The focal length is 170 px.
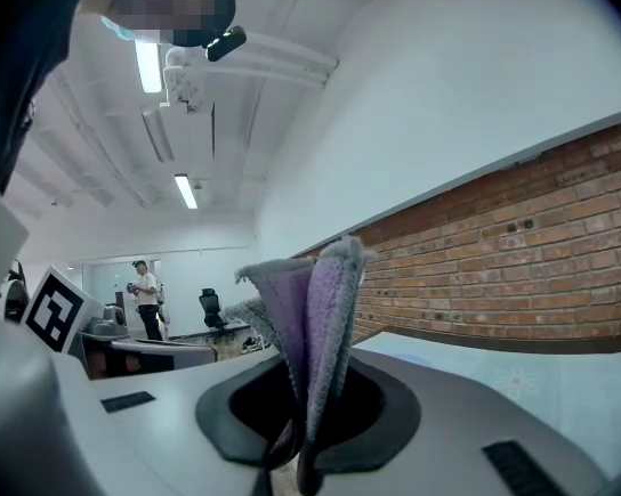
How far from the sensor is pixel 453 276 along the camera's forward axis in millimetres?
639

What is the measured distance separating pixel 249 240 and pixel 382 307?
3654 mm

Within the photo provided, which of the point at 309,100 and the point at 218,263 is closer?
the point at 309,100

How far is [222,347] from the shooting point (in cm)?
252.5

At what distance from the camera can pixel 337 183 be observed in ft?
3.913

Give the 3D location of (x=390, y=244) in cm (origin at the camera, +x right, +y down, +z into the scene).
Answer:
(48.3, -2.5, 97.5)

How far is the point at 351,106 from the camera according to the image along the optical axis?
98.0cm

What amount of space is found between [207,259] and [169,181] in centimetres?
178.1

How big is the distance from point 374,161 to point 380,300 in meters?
0.851

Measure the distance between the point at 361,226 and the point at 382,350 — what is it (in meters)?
0.740

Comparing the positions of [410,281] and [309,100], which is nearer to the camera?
[410,281]

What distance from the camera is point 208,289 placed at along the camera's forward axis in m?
3.219

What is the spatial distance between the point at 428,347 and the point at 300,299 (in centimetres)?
80.7

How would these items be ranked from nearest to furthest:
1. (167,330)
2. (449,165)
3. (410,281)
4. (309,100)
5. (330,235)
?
(449,165) → (410,281) → (330,235) → (309,100) → (167,330)

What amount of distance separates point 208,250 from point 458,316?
4.237 meters

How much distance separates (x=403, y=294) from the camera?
0.889 metres

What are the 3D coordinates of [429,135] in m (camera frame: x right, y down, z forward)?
(0.500, -0.491, 0.574)

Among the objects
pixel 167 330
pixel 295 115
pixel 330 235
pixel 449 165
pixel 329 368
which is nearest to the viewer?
pixel 329 368

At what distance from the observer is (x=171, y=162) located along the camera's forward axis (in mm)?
1741

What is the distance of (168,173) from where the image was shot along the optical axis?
2.339 meters

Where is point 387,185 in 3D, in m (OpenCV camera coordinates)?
(0.390, -0.326, 0.812)

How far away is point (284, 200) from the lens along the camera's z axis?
85.67 inches

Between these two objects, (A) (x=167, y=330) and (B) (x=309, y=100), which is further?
(A) (x=167, y=330)
